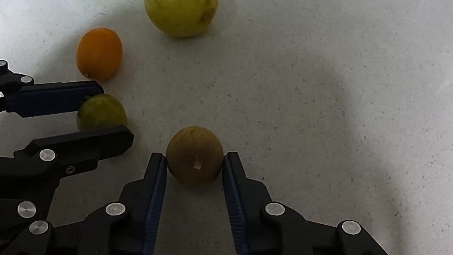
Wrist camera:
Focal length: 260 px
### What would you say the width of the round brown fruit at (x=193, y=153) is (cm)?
Just about 2.7 cm.

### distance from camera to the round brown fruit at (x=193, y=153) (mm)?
It's about 110 mm away.

